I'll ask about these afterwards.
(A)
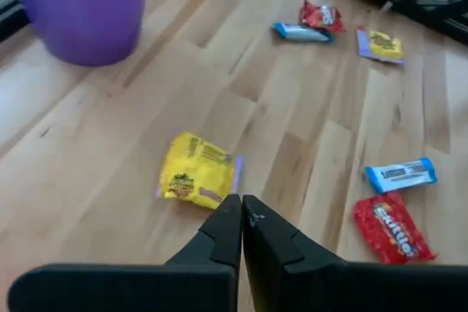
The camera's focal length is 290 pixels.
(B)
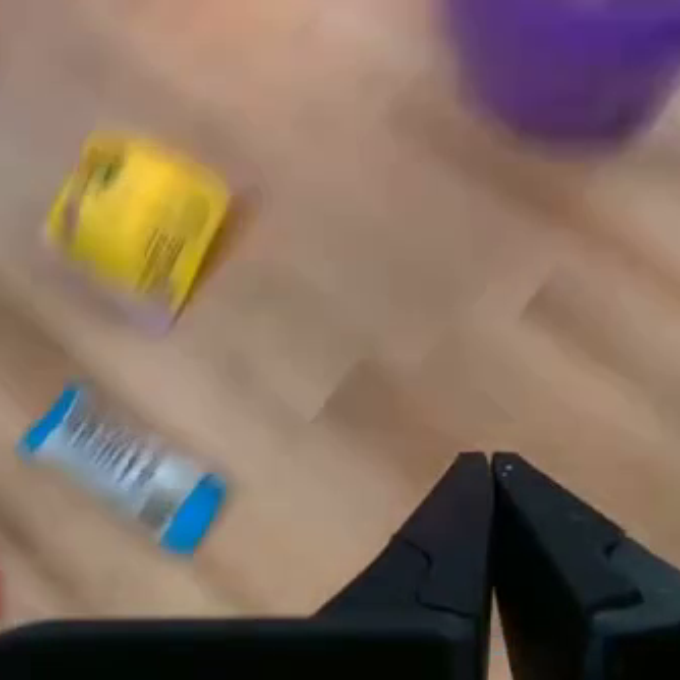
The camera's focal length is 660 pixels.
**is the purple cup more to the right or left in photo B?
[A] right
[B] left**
A

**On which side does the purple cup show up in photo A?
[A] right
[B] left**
B

